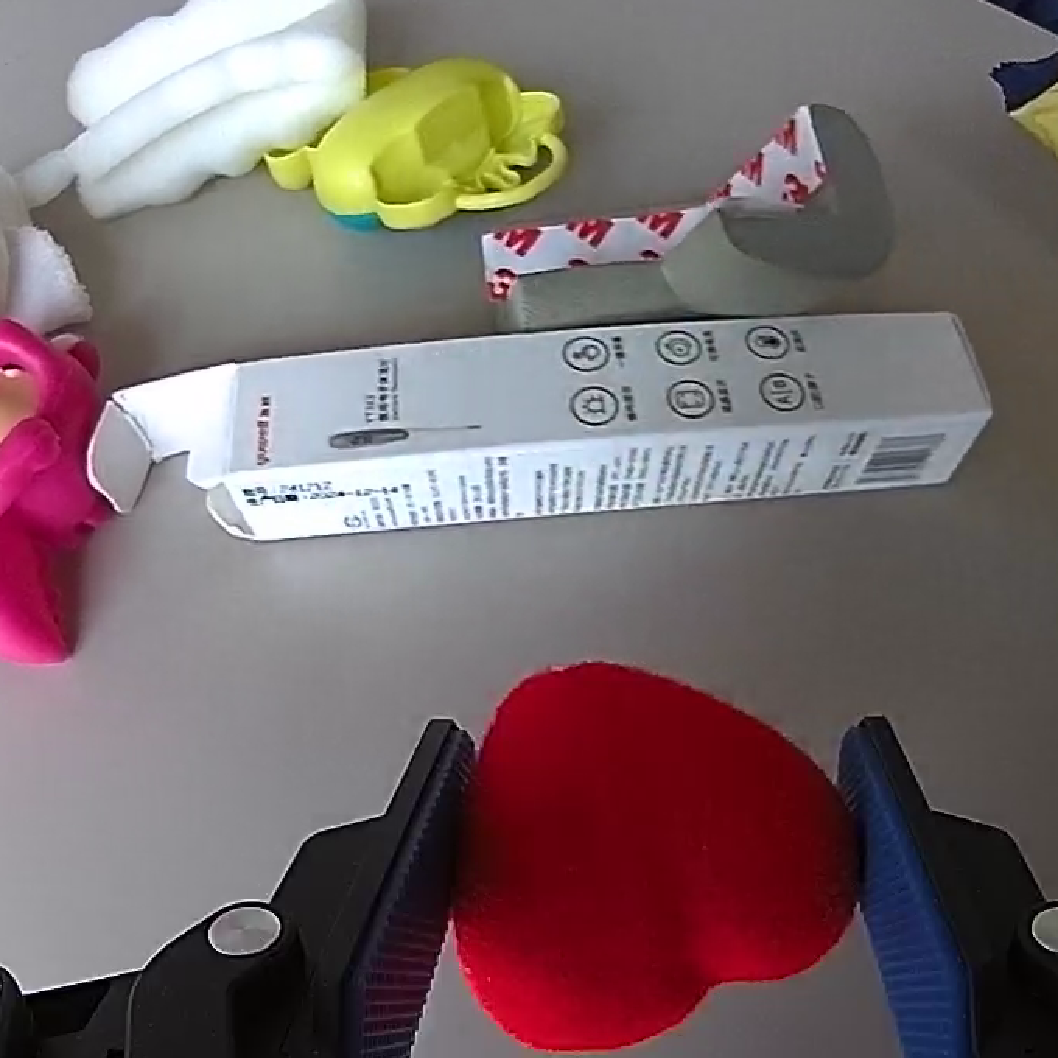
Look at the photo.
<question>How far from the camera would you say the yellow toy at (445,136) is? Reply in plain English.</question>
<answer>The camera is 0.195 metres from the yellow toy at (445,136).</answer>
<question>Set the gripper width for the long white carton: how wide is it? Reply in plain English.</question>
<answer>Somewhere near 0.033 metres.</answer>
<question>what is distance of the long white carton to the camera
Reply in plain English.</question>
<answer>About 0.163 metres.</answer>
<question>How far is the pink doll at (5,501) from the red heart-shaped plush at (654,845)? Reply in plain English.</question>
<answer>About 0.127 metres apart.</answer>
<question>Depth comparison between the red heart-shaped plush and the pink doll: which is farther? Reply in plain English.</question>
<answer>The more distant is the pink doll.</answer>
